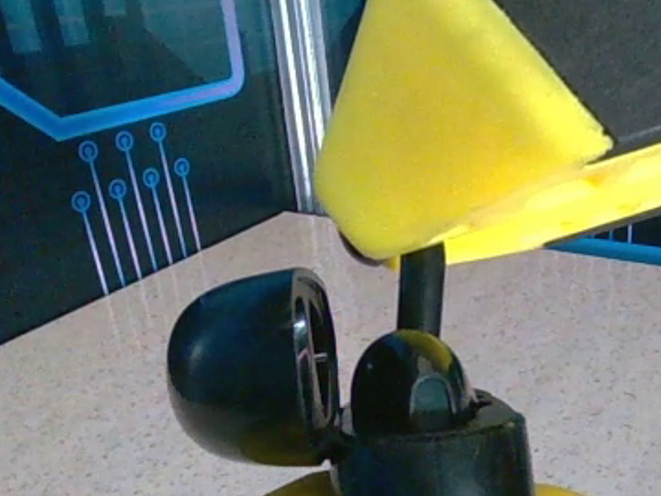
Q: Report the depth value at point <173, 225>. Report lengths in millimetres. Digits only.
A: 717
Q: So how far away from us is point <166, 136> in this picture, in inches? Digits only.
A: 27.5
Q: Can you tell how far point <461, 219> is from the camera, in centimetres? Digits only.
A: 8.4
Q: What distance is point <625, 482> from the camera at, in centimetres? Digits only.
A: 34.4
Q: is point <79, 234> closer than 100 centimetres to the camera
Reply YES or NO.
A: YES.
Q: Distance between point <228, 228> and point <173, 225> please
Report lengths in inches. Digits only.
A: 2.8
